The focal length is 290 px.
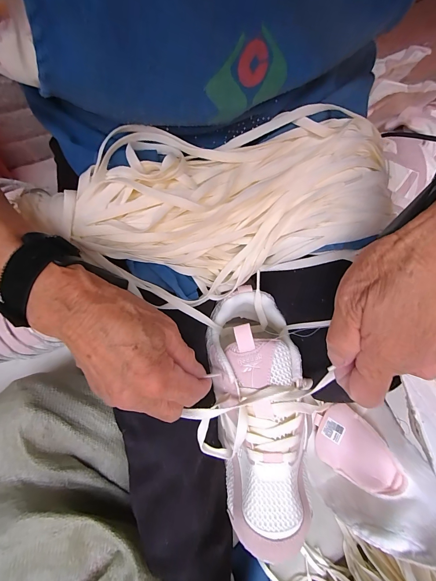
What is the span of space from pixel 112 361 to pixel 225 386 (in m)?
0.113

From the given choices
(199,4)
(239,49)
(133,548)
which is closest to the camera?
(199,4)

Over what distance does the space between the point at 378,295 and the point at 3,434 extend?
49.4 centimetres

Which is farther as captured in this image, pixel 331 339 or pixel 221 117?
pixel 221 117

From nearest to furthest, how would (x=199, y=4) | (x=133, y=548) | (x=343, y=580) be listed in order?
(x=199, y=4) → (x=133, y=548) → (x=343, y=580)

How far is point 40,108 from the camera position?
0.277 meters

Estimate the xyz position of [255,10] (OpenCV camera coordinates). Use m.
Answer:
(0.022, -0.165, 0.169)

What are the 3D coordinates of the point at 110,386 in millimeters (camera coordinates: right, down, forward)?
(-72, 64, 191)

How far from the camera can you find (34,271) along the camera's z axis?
18.0cm

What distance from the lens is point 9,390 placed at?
425 millimetres

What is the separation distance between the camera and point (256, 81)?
0.656 ft

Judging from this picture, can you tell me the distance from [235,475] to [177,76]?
32.6cm

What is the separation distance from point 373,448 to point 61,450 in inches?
16.77

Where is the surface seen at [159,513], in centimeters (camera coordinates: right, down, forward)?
(-6.2, 23.8, 30.6)

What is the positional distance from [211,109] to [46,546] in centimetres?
52.4

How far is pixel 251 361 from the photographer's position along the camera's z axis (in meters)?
0.251

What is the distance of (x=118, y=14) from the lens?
0.503ft

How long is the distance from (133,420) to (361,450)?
29.0cm

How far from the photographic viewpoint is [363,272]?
0.177 meters

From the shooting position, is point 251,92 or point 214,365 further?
point 214,365

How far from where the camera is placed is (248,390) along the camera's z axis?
248 millimetres

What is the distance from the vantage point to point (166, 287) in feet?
0.893

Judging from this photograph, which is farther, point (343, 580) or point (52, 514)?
point (343, 580)
